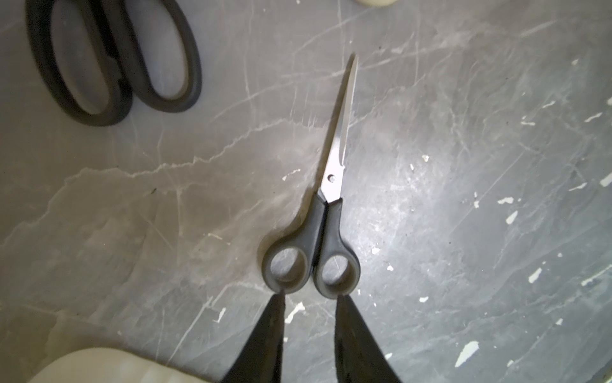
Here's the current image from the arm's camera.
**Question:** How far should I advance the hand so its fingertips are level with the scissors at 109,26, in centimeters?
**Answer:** About 5.5 cm.

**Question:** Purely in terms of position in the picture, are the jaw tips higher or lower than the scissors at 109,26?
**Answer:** Lower.

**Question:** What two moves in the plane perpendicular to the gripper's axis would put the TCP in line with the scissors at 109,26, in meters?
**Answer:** Left 0.090 m, up 0.105 m.

